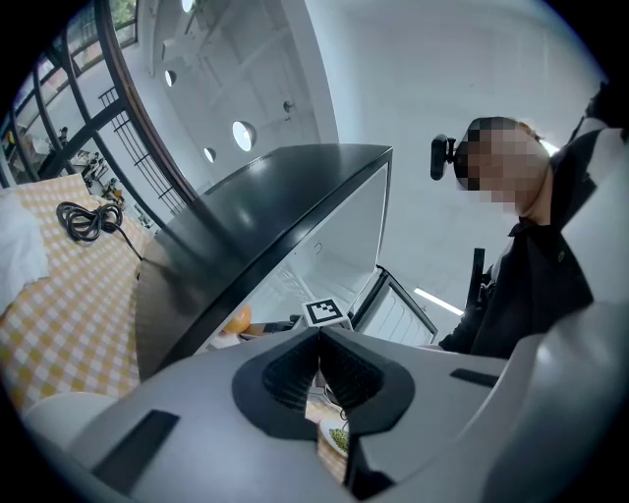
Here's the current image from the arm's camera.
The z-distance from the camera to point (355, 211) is 36 cm.
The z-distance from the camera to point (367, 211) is 34 cm.
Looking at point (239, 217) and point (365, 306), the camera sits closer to point (239, 217).
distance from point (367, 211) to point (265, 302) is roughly 40 cm
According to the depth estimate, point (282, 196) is 17 cm from the camera.
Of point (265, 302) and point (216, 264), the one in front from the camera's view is point (216, 264).
